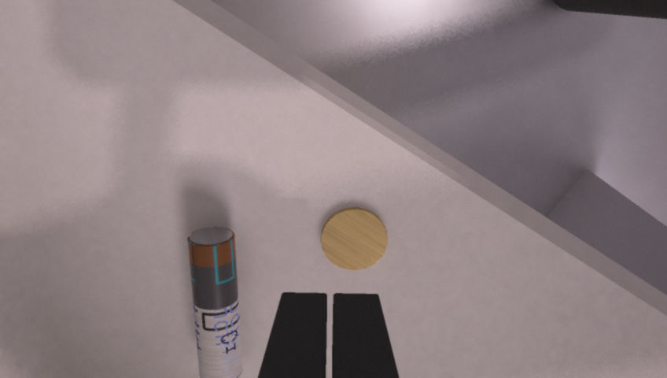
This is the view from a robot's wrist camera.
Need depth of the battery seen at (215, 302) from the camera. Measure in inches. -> 6.6 in
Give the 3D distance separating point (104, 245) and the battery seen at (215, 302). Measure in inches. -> 1.7 in
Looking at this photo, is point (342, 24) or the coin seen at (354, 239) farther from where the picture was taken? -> point (342, 24)
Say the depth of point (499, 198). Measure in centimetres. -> 17.6 cm
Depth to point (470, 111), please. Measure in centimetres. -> 97.0 cm
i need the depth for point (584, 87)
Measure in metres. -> 0.953 m
